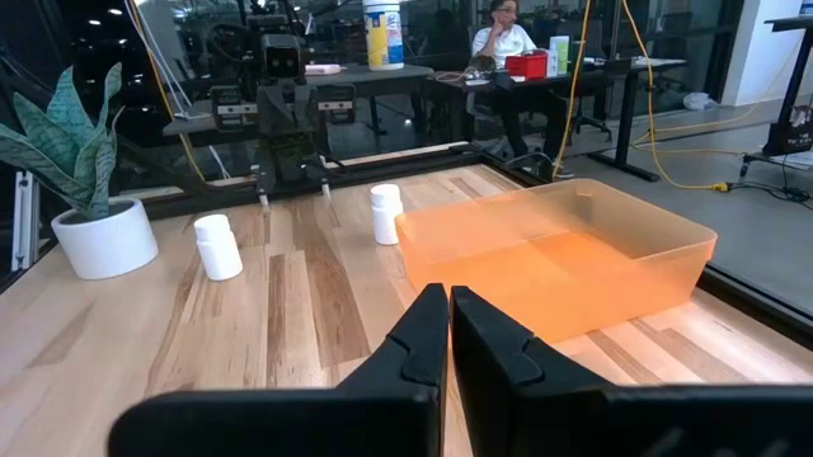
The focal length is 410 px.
Operator: A card covers exactly one half of the image, left or right. Which half must it be if the bottle near <219, 251> is showing?
Robot: Right.
Operator: Should the camera swing right or left to bring the bottle near <219, 251> toward the centre of the view?
Robot: Left.
